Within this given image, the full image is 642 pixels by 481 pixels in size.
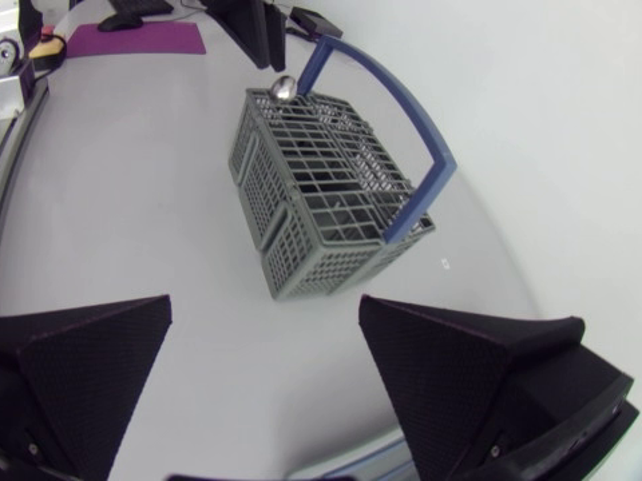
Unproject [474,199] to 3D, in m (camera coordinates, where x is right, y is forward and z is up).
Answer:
(0.376, 0.669, 0.092)

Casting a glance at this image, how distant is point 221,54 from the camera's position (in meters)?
0.581

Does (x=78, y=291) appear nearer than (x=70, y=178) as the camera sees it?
Yes

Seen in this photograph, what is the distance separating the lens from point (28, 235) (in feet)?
0.703

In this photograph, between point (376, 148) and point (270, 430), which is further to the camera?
point (376, 148)

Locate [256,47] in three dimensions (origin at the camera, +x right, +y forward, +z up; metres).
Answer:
(-0.055, 0.242, 0.184)

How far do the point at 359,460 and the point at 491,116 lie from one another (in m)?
0.731

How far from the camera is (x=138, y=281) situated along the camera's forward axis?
259 millimetres

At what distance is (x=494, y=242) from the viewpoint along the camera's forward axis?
23.87 inches

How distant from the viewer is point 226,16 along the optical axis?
230mm

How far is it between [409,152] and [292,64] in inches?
14.39

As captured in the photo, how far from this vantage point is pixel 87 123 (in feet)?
1.066

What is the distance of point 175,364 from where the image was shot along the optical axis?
235 millimetres

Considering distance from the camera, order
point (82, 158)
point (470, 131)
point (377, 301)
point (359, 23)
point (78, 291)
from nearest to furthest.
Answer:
point (377, 301), point (78, 291), point (82, 158), point (470, 131), point (359, 23)

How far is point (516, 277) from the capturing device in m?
0.582

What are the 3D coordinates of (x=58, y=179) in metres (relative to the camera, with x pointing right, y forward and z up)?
(-0.318, 0.264, 0.073)

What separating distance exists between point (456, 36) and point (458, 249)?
57.1cm

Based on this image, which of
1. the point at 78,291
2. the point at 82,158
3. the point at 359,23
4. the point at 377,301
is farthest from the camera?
the point at 359,23

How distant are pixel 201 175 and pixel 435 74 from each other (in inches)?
27.92

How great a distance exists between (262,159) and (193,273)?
0.137 metres

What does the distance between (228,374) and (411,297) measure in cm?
26.3

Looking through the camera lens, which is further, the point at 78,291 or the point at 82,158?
the point at 82,158

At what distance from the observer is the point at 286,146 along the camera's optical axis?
285 mm
